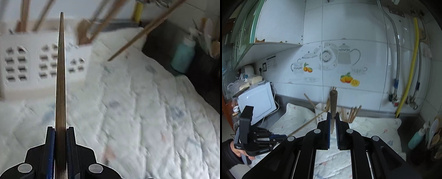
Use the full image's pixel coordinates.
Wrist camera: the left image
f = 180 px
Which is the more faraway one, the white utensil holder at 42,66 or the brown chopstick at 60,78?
white utensil holder
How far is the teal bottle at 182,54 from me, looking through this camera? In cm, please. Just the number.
59.6
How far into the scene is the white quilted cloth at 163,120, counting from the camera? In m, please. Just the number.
0.392
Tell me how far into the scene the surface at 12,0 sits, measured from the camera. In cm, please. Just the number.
30.4
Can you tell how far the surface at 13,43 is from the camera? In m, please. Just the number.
0.254
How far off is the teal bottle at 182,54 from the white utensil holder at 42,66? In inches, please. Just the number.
19.0
